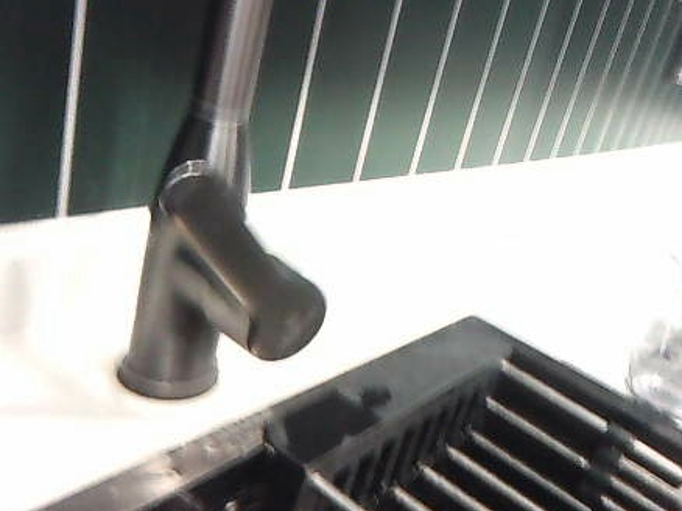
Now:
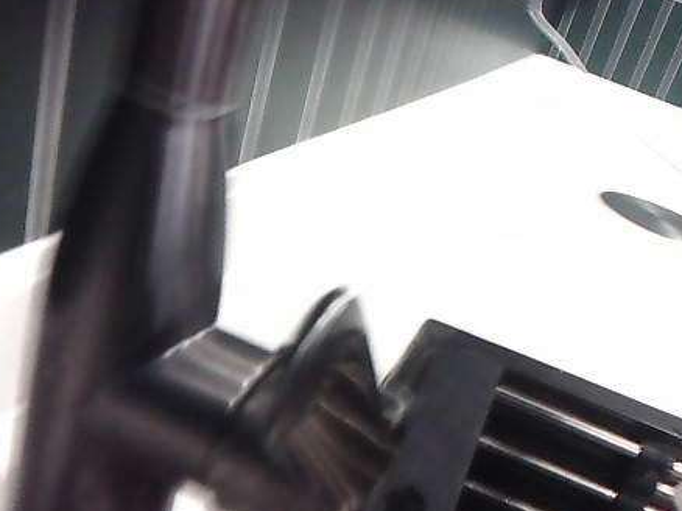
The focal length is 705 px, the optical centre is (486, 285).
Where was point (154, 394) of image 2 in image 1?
[192, 256]
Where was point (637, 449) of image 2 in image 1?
[605, 425]
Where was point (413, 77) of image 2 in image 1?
[535, 144]
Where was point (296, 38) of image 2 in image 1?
[397, 105]
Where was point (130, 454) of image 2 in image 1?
[181, 289]
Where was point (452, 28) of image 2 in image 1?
[583, 108]
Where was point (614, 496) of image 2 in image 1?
[588, 464]
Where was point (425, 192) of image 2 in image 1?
[533, 236]
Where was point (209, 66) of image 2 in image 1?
[231, 96]
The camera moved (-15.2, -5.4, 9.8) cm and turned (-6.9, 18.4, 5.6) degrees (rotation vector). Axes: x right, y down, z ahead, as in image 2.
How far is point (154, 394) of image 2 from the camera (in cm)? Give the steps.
Match in image 1: (192, 256)
Lens distortion: small
Without the rotation = (192, 256) rotated by (6.9, -18.4, -5.6) degrees = (-140, 202)
Disparity in x = -140 - 154 = -294 px
Pixels from centre = -140 - 486 = -626 px
Depth = (focal length * move right - pixels from centre * move ahead) / disparity = (705 * (-15.2) - (-626) * 9.8) / (-294) = (-10716 - (-6134.8)) / (-294) = -4581.2 / (-294) = 15.6 cm
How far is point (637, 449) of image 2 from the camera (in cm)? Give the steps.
Match in image 1: (605, 425)
Lens distortion: small
Without the rotation = (605, 425) rotated by (6.9, -18.4, -5.6) degrees = (385, 336)
Disparity in x = 385 - 637 = -252 px
Pixels from centre = 385 - 486 = -101 px
Depth = (focal length * move right - pixels from centre * move ahead) / disparity = (705 * (-15.2) - (-101) * 9.8) / (-252) = (-10716 - (-989.8)) / (-252) = -9726.2 / (-252) = 38.6 cm
